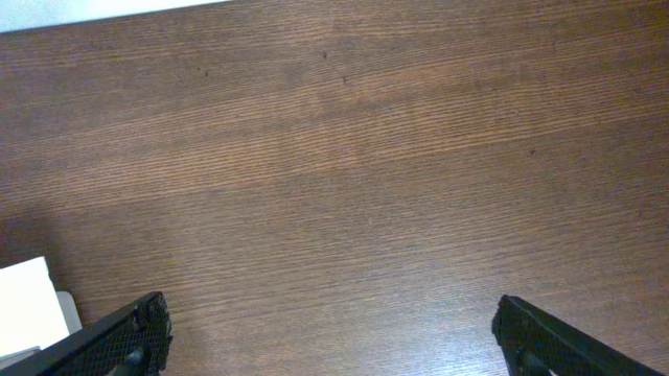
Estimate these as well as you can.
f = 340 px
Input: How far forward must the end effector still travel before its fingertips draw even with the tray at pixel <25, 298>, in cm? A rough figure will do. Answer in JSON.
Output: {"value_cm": 10}
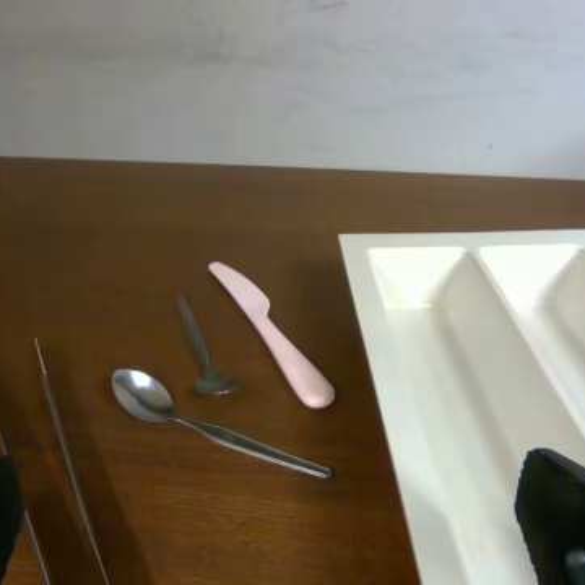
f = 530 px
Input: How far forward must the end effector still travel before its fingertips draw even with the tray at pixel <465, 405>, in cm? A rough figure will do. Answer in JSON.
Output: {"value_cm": 19}
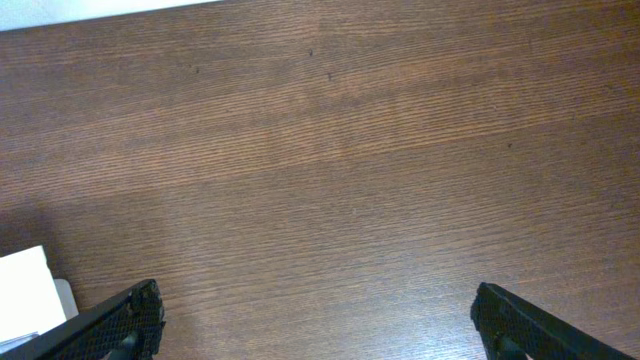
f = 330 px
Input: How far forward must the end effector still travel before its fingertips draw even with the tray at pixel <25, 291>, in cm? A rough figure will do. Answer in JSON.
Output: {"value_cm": 11}
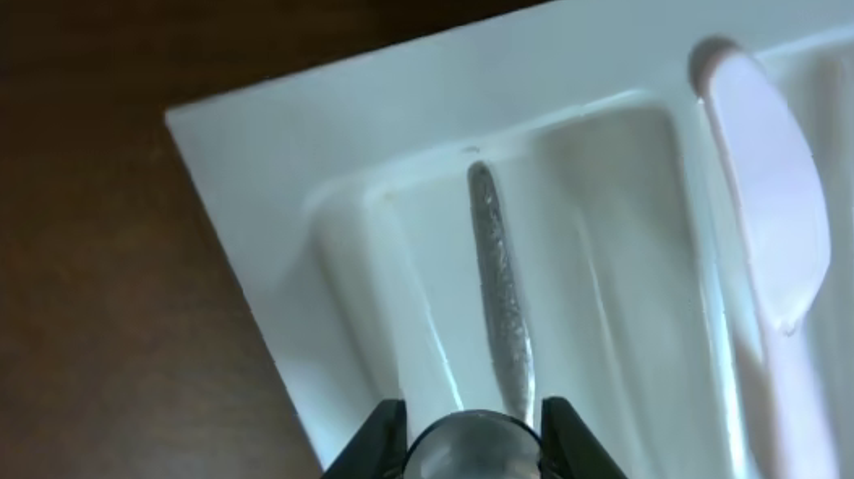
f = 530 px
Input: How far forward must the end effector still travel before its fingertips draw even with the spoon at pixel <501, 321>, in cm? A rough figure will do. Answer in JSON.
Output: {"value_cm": 6}
